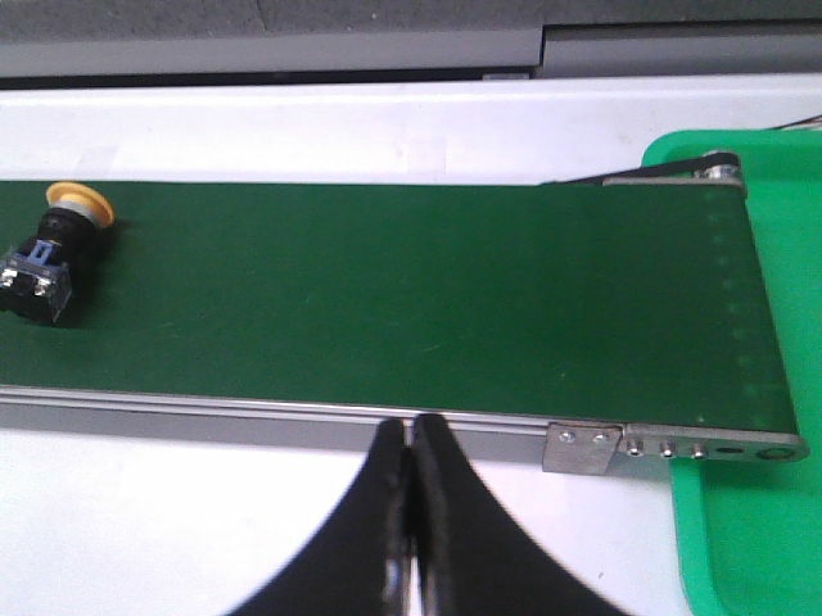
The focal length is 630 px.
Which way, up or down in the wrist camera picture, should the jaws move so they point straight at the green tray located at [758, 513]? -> It's down.
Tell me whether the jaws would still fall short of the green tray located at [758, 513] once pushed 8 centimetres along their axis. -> yes
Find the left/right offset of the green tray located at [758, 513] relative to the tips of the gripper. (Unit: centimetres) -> 17.9 centimetres to the right to line up with the green tray located at [758, 513].
